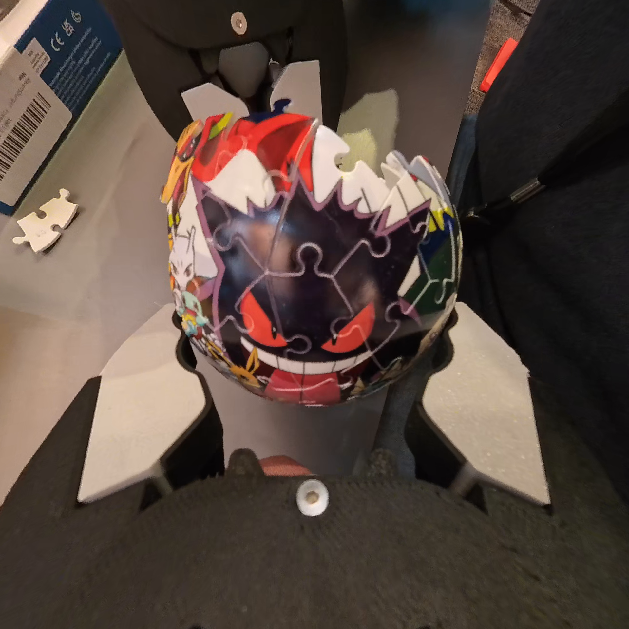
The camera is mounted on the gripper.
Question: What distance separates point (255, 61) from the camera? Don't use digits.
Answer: thirteen centimetres

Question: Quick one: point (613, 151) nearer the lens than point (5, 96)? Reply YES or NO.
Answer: YES

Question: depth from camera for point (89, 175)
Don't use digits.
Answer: nineteen centimetres

